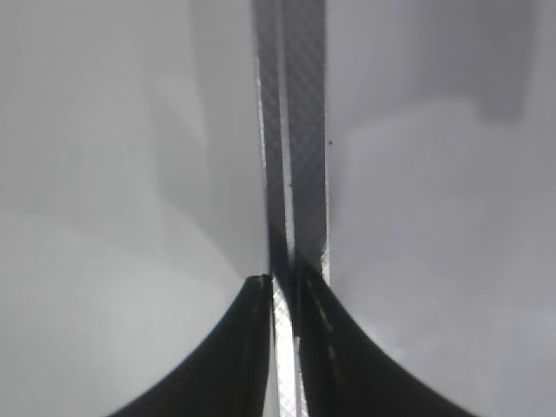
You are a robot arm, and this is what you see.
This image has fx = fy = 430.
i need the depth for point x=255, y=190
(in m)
Depth: 0.103 meters.
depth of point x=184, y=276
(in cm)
Looks like 11.1 centimeters.
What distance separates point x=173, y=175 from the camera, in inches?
It's 4.0 inches away.
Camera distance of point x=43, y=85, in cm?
Around 9.5 centimeters.
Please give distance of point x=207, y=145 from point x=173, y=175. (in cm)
Best guess: 1.1 centimeters.
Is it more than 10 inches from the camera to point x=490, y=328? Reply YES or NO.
NO.
